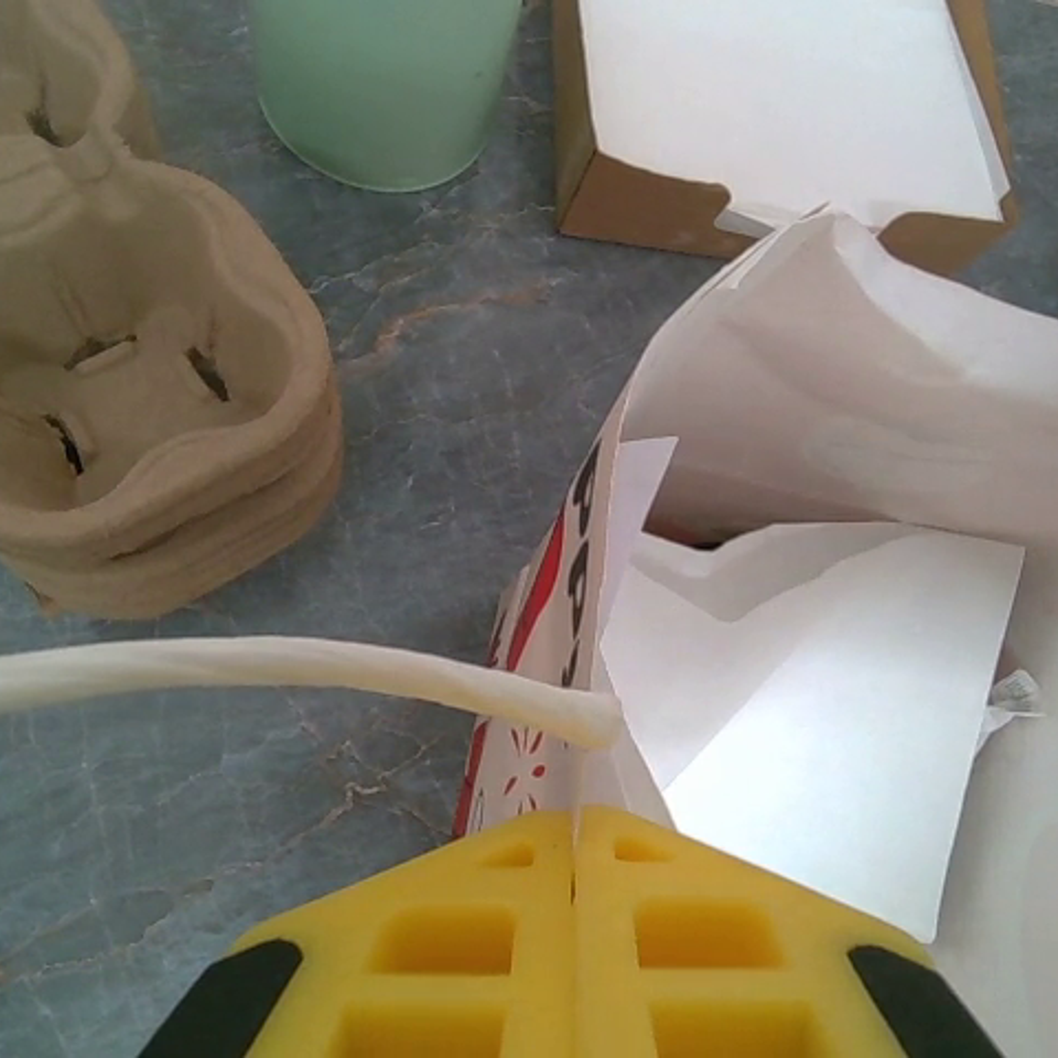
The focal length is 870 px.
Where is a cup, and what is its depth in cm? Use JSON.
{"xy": [382, 89], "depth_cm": 32.4}
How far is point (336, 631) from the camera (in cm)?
32.8
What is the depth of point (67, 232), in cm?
23.8
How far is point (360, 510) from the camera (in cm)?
34.2
